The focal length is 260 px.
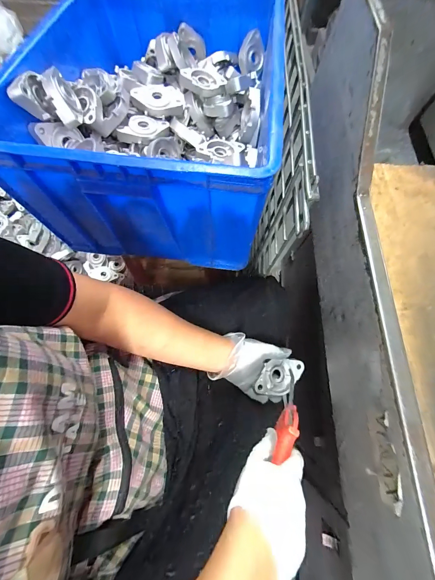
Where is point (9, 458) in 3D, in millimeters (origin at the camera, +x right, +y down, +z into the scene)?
(-149, 115, 206)

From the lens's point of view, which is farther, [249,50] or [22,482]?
[249,50]

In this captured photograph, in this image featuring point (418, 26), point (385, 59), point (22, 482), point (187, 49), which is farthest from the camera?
point (187, 49)

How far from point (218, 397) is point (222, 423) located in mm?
42

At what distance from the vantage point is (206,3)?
46.6 centimetres

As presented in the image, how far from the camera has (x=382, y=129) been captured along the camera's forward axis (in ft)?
1.75

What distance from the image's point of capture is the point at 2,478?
20.0 centimetres

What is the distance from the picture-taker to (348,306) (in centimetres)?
33.4

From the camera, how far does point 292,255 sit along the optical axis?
0.89 m

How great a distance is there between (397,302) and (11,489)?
0.37 m

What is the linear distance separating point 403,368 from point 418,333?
54 millimetres

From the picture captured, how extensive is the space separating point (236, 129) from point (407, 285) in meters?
0.47

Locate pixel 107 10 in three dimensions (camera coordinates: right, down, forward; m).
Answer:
(-0.245, -0.628, 0.479)

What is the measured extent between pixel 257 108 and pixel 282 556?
0.66 m

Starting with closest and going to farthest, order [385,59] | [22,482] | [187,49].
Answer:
[22,482] → [385,59] → [187,49]

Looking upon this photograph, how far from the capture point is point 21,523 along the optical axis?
21.7 centimetres

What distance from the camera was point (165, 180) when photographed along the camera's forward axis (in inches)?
11.97

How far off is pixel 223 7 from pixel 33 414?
783 mm

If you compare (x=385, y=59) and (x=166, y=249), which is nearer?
(x=385, y=59)

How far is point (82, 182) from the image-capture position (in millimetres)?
310

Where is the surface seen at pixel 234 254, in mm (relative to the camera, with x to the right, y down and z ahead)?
(34, -79, 492)

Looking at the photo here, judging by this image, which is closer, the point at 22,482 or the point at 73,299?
the point at 22,482

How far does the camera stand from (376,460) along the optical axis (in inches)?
11.15
